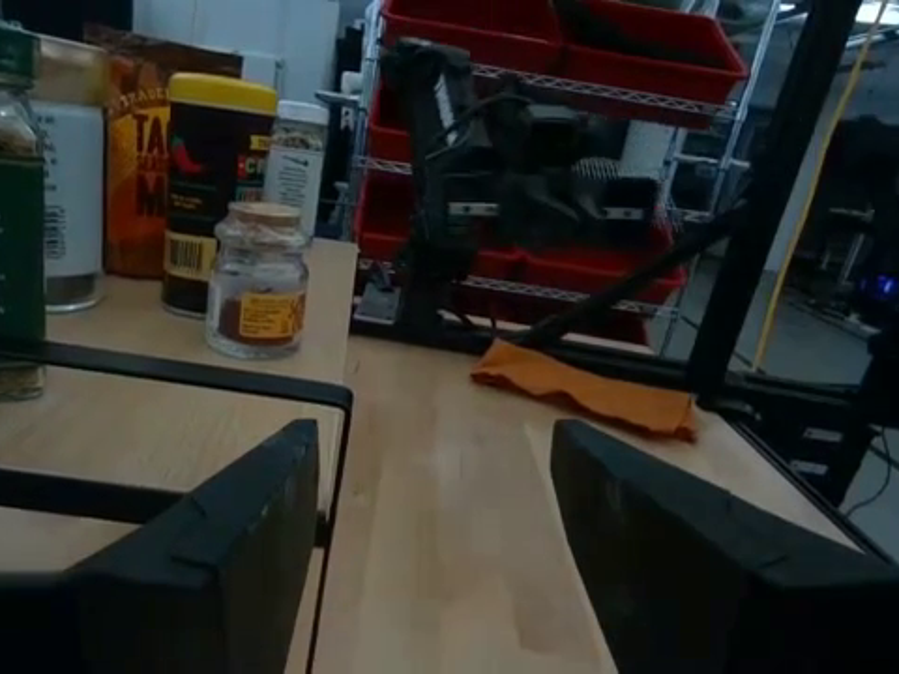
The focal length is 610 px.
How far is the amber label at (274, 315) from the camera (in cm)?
25.6
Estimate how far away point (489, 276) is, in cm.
211.7
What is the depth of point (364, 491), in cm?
43.5
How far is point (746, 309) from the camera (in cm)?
71.5
